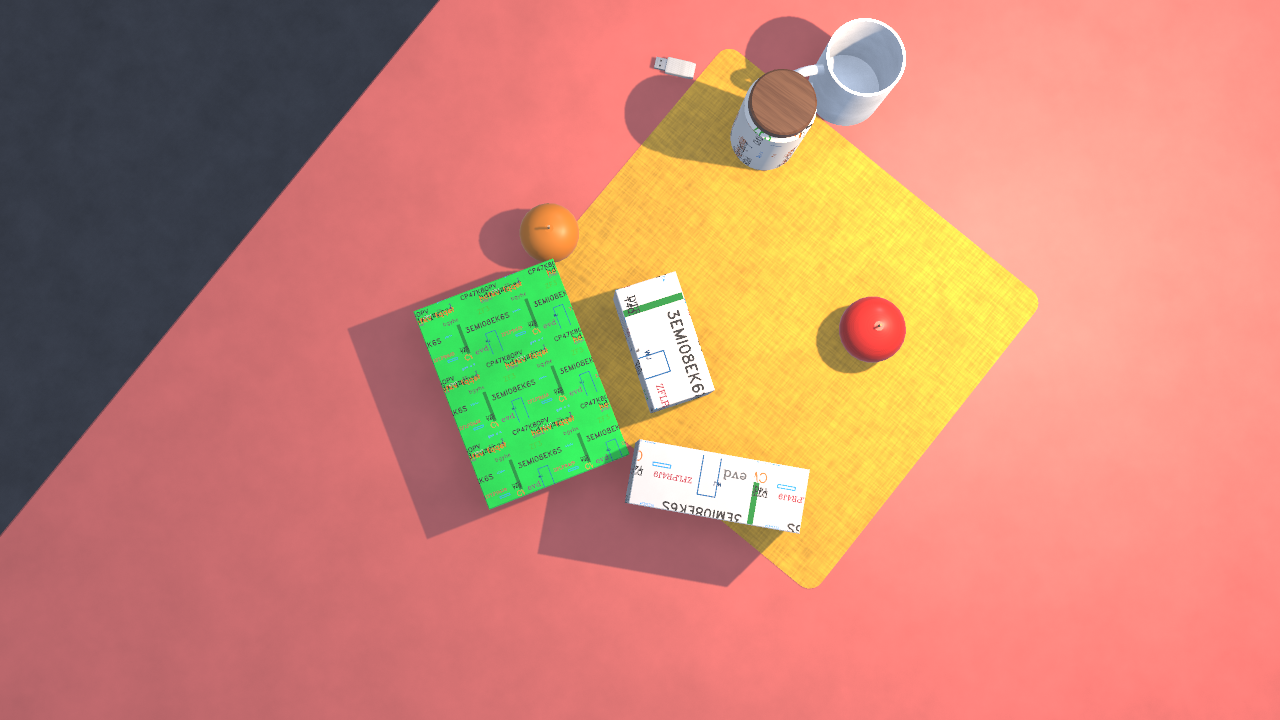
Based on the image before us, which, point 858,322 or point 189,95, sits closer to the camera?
point 858,322

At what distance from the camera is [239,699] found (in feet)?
4.533

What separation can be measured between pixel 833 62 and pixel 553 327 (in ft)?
1.361

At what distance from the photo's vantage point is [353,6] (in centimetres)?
225.0

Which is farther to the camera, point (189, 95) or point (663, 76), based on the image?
point (189, 95)

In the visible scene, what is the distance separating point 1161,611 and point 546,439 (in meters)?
0.658

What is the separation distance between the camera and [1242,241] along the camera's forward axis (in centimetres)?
147.6

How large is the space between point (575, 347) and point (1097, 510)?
1.860 ft

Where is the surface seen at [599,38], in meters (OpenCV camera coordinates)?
(-0.043, -0.337, 1.463)

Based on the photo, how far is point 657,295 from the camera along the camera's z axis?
1.370 metres

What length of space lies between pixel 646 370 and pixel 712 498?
0.141m

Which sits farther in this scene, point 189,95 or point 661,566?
point 189,95

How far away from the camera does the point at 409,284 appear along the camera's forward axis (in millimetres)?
1428

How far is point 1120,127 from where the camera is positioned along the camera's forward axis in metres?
1.482

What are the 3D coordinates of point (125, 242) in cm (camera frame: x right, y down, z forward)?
(-81.1, -18.5, 219.6)

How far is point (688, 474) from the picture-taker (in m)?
1.331

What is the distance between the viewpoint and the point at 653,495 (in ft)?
4.354

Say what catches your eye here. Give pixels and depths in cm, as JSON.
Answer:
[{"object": "box", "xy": [521, 383], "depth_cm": 136.6}]
